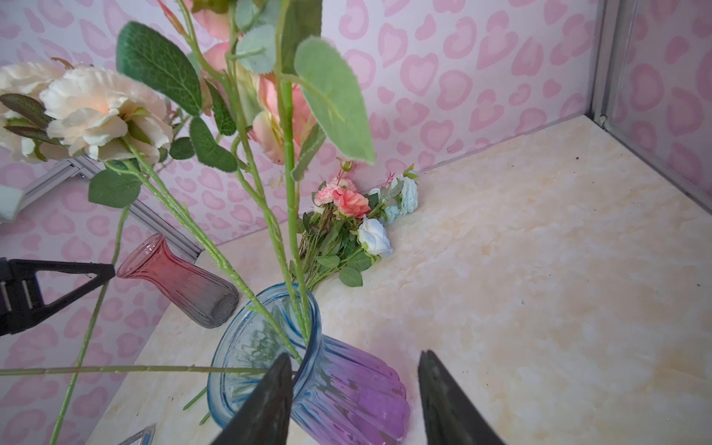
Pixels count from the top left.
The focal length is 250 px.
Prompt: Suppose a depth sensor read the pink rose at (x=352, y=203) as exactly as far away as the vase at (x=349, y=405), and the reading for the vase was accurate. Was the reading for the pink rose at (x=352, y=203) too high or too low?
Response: too low

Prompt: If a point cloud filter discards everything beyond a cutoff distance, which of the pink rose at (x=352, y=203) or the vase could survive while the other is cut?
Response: the vase

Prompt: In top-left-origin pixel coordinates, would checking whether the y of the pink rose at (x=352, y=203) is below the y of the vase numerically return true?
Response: yes

